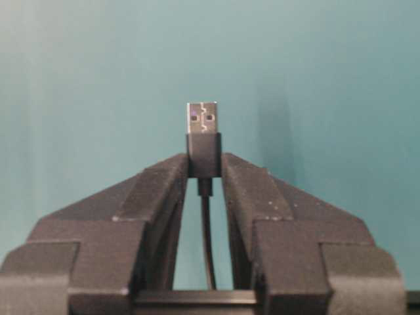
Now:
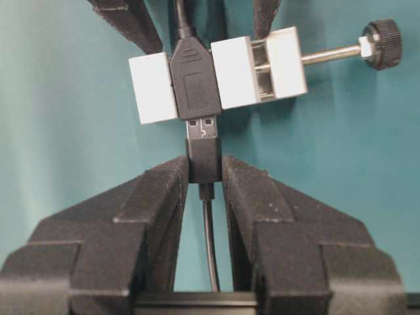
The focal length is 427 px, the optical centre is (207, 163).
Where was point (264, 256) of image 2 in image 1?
on the gripper
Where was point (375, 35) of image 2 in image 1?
out of view
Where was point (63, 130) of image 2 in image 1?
out of view
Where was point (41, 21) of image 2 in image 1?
out of view
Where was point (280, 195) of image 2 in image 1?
on the gripper
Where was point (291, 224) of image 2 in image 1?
on the gripper
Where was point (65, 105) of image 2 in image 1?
out of view
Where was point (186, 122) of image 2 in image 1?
moved
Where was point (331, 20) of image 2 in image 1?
out of view
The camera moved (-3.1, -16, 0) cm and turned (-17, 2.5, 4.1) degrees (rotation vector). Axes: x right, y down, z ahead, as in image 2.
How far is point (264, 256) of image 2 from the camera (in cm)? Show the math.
In image 1: it moves with the camera, so can't triangulate
Estimated depth ≈ 7.4 cm
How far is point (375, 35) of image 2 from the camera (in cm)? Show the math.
In image 1: out of view, so can't triangulate
Estimated depth ≈ 15.4 cm
